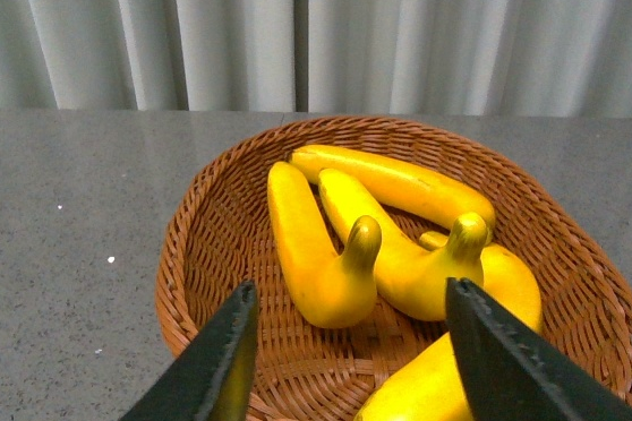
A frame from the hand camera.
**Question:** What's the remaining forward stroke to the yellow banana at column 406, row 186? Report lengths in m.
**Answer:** about 0.246 m

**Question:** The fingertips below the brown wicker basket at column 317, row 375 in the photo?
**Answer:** no

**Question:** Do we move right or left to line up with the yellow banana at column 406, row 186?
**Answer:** right

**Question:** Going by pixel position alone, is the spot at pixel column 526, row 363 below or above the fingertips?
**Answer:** below

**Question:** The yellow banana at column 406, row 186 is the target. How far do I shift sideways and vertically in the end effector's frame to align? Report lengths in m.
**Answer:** right by 0.078 m and down by 0.114 m

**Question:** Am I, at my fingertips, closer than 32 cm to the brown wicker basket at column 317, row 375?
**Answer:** yes

